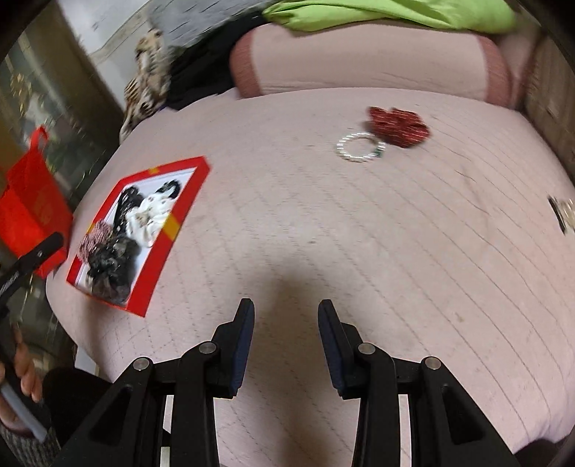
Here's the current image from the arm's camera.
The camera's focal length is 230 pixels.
The distance of pixel (289, 325) from the pink bolster at (361, 63) is about 570 millimetres.
Between pixel (403, 369) and pixel (328, 395), the nearer to the camera turns out to be pixel (403, 369).
Looking at the pink bolster at (361, 63) and the red-rimmed white tray at (185, 199), the one further back is the pink bolster.
Looking through the camera, the red scrunchie at (398, 127) is about 267 millimetres away.
The 3D distance between the red-rimmed white tray at (185, 199) and the red scrunchie at (398, 127) comes to 321 millimetres.
As far as I can tell, pixel (304, 358) is 165 millimetres from the camera.
A string stretched from pixel (403, 369) to pixel (328, 395) would measure 108 millimetres.
